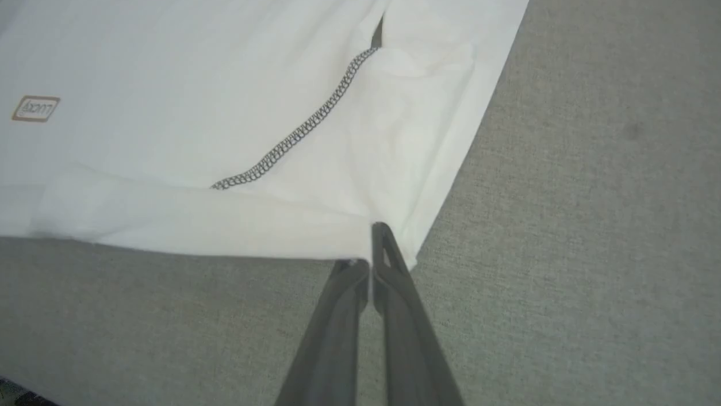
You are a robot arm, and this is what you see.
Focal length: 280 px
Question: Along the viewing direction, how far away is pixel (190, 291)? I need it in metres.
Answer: Around 0.149 m.

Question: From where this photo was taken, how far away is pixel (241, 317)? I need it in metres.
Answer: Around 0.145 m.

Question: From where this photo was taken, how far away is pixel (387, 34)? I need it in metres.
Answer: Approximately 0.182 m.

